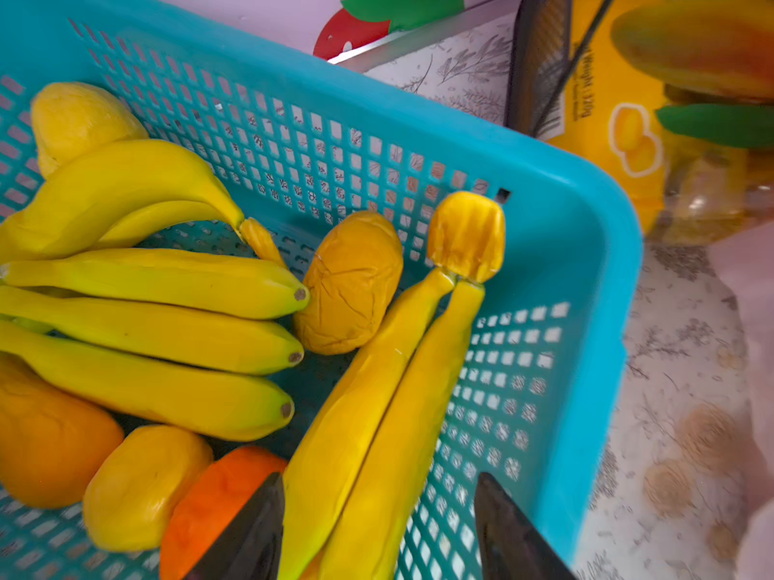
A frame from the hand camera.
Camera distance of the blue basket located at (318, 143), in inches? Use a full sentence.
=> From the lens, the blue basket located at (318, 143) is about 7.0 in away.
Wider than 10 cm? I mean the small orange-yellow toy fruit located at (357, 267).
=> no
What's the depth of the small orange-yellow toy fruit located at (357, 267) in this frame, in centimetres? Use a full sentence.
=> The range from the camera to the small orange-yellow toy fruit located at (357, 267) is 17.0 cm.
